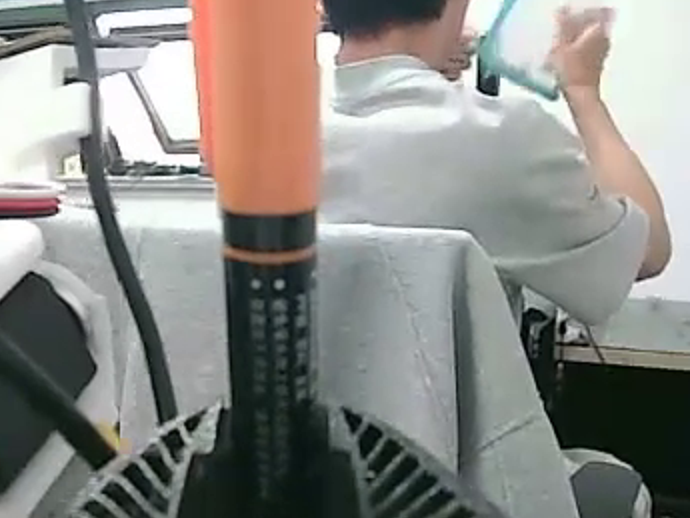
From where this photo was taken, how far away is the spot at (655,117) (m)?
The spot at (655,117) sits about 1.899 m away.

From this vantage point, how far off is the spot at (215,485) (m)?
The depth is 0.118 m.

I'm trying to figure out if the spot at (389,287) or the orange-capped marker seen at (259,39) is closer to the camera. Which?
The orange-capped marker seen at (259,39) sits closer.

For my depth test, please say which of the spot at (633,429) and the spot at (553,231) is the farther object.
The spot at (633,429) is further.

